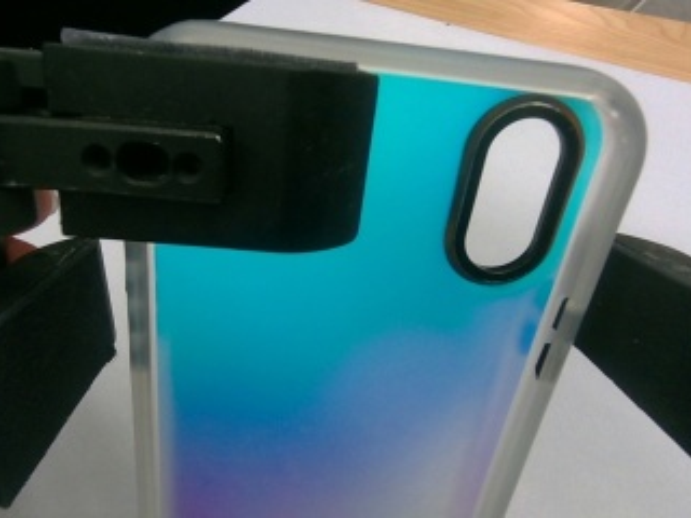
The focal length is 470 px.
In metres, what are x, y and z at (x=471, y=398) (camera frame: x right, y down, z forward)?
(0.024, 0.026, 0.090)

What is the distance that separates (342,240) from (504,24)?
0.413 m

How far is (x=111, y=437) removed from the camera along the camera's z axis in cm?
20.9

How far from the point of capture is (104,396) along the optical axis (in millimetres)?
221

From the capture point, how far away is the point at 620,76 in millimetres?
308

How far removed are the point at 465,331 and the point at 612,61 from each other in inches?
13.96

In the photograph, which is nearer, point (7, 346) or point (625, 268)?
point (7, 346)

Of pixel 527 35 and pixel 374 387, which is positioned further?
pixel 527 35

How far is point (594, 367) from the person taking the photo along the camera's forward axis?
20.1 centimetres

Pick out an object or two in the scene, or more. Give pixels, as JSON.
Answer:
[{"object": "phone case", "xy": [327, 357]}]

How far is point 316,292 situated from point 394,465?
0.142ft

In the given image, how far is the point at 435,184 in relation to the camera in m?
0.072

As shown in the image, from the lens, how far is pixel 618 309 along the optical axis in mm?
84

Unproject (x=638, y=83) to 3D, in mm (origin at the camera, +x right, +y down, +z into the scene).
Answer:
(179, -108, 302)

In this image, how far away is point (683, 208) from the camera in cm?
24.3

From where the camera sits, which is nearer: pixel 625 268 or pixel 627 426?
pixel 625 268

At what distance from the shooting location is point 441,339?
0.276 ft
